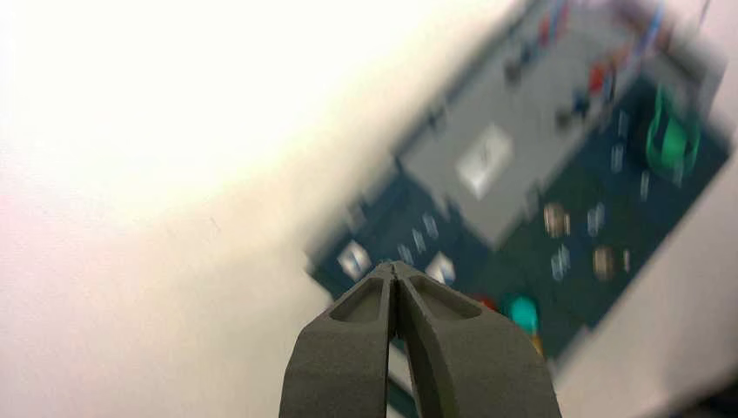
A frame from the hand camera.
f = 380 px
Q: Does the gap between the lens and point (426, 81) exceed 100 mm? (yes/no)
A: Yes.
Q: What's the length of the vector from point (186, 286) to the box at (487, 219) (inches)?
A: approx 9.2 in
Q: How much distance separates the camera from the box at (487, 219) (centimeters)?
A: The depth is 29.5 cm.
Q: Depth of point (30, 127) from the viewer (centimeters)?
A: 27.9 cm from the camera.
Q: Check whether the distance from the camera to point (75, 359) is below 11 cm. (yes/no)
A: No.
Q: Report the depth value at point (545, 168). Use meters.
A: It's 0.300 m away.
